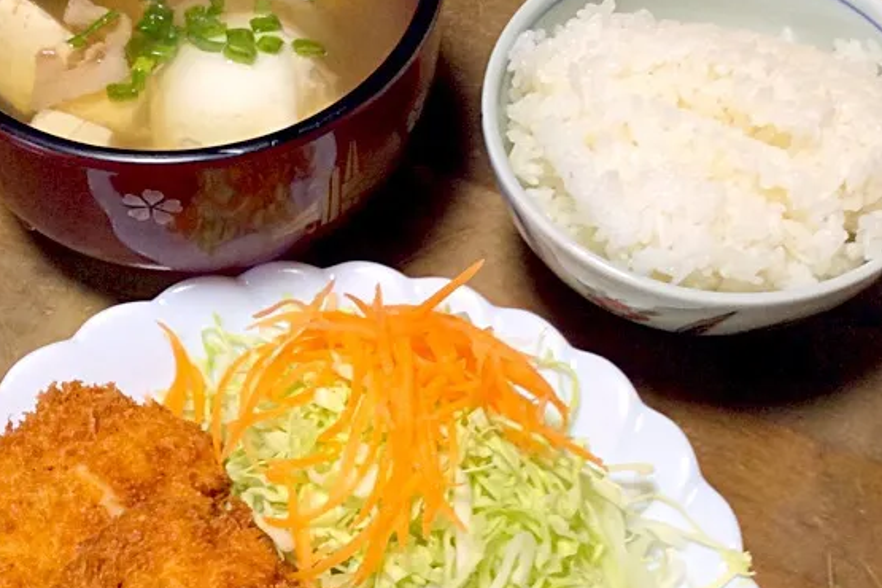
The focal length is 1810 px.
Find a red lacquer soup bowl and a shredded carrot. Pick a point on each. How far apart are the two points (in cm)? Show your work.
Red lacquer soup bowl: pixel (212, 177), depth ≈ 40.6 cm
Shredded carrot: pixel (375, 415), depth ≈ 42.1 cm
Gap in the image plane ≈ 6.5 cm
Depth gap = 42.1 − 40.6 = 1.5 cm
Distance = √(gap in the image plane² + depth gap²) = √(6.5² + 1.5²) = 6.7 cm
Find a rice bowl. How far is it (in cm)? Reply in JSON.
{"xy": [714, 148], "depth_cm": 44.7}
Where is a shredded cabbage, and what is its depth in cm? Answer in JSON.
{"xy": [523, 574], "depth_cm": 41.5}
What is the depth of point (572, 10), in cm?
47.2
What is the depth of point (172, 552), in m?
0.386
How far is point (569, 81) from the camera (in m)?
0.456
